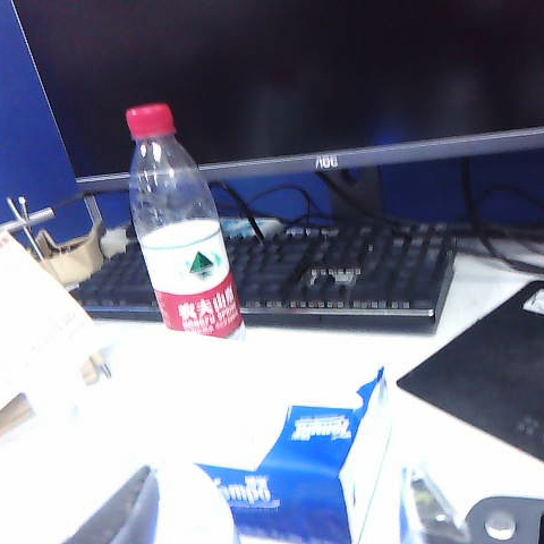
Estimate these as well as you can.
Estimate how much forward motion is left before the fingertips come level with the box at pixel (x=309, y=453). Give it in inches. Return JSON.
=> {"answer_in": 4.5}
